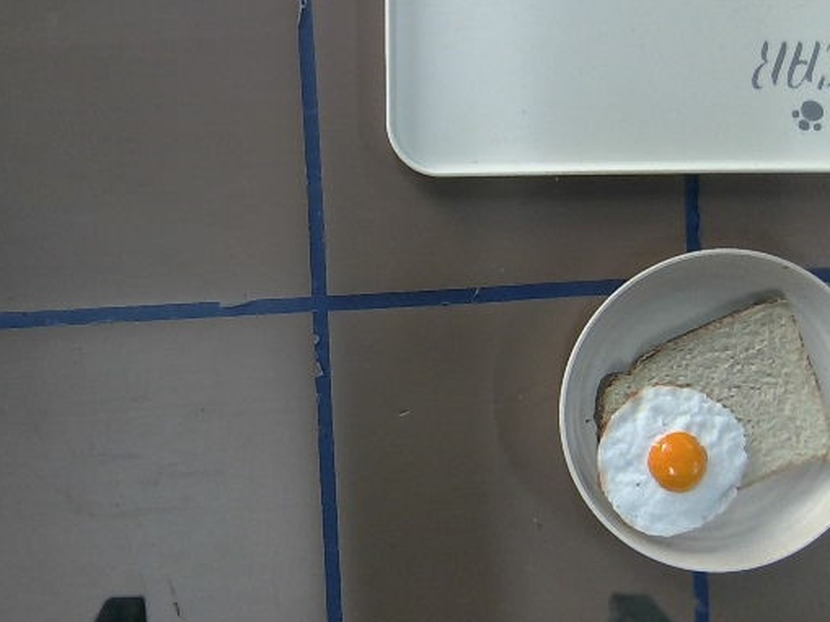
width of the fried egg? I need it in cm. 8.9 centimetres
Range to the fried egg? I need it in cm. 45.6 centimetres
